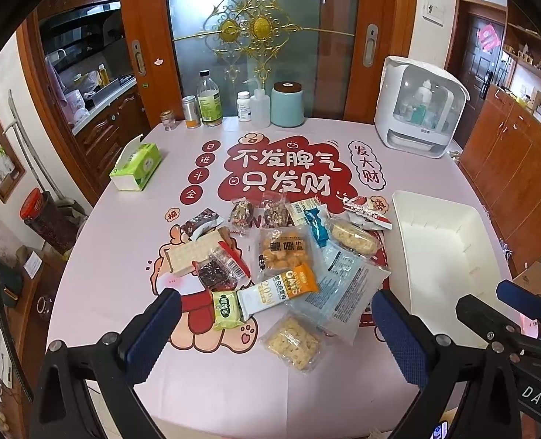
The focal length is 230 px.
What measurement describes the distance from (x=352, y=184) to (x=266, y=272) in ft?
1.02

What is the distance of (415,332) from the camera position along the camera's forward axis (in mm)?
67

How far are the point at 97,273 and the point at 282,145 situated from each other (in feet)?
1.87

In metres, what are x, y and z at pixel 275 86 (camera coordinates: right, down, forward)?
(0.014, -0.405, 0.604)

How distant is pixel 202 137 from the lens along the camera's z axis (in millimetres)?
661

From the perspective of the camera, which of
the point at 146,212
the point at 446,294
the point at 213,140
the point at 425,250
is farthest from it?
the point at 213,140

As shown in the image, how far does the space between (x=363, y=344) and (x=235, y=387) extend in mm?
206

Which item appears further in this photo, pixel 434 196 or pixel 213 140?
pixel 213 140

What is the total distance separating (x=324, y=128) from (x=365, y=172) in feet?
0.76

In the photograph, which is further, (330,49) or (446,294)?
(330,49)

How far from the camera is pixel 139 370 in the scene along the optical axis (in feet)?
0.20

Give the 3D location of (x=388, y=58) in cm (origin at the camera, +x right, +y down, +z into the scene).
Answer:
(33.2, -46.2, 45.8)

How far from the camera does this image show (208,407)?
0.781 feet

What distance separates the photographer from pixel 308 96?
2.353 feet

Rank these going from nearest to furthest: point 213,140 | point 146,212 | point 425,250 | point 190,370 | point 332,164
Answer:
point 190,370, point 425,250, point 146,212, point 332,164, point 213,140

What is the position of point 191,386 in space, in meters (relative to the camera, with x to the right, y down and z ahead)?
(-0.121, 0.249, 0.257)

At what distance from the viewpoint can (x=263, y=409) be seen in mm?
239

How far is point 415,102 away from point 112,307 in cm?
89.5

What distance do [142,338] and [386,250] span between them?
418mm

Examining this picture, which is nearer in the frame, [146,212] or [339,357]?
[339,357]

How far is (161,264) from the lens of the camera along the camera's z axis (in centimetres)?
38.9

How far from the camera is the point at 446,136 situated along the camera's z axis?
0.51 m

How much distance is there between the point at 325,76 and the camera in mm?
646
